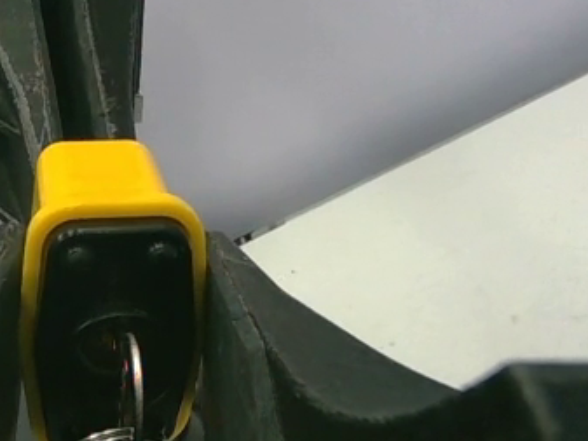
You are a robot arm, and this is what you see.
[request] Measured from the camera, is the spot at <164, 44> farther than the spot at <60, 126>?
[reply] Yes
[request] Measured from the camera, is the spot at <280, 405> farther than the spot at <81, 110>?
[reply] No
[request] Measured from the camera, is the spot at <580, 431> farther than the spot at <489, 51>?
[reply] No
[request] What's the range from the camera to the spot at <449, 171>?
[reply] About 31.6 inches
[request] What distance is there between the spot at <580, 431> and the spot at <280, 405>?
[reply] About 1.7 inches
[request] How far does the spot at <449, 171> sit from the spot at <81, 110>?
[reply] About 26.1 inches
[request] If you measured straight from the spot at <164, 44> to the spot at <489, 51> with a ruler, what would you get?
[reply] About 13.2 inches
